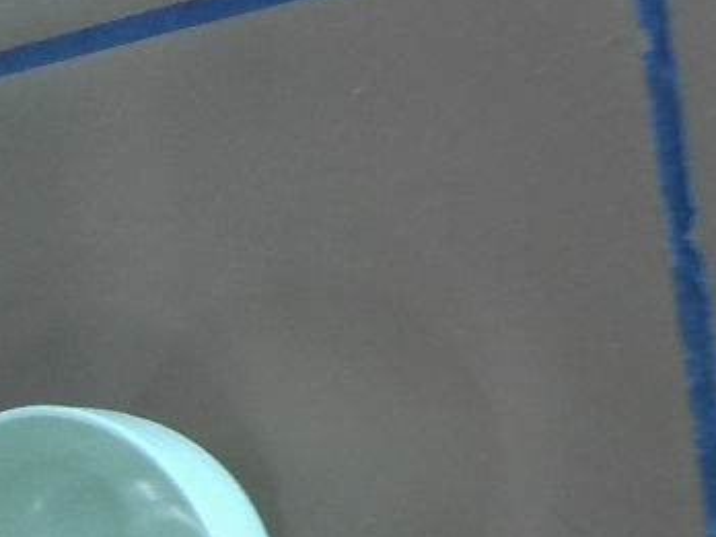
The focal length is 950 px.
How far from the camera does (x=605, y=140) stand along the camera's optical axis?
0.914 feet

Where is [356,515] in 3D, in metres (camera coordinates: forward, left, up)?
(0.319, 0.000, -0.080)

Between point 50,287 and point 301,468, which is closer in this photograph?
point 301,468

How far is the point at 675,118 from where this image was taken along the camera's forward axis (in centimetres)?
26.9

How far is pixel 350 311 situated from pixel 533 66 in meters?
0.100

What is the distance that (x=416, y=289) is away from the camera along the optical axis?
1.010ft

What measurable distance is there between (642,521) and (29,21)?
286 millimetres

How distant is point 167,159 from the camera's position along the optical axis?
0.350 meters

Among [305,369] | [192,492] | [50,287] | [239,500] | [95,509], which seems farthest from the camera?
[50,287]

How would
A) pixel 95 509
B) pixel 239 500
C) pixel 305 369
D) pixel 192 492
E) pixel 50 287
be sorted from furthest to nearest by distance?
pixel 50 287
pixel 95 509
pixel 305 369
pixel 239 500
pixel 192 492

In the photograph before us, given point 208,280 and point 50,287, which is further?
point 50,287

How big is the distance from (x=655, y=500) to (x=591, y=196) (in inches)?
3.58

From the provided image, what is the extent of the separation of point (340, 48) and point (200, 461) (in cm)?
13.9

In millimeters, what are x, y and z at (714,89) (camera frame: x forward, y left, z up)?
(264, -103, 52)

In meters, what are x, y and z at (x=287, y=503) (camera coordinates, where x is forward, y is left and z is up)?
(0.331, 0.023, -0.078)

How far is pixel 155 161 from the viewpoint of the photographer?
352 millimetres

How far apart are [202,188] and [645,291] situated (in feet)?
0.521

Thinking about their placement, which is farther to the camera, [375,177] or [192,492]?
[375,177]

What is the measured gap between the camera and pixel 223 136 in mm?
339

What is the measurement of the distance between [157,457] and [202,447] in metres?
0.062

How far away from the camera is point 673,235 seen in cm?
27.1

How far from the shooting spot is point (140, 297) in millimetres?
356

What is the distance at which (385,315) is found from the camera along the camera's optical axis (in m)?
0.313
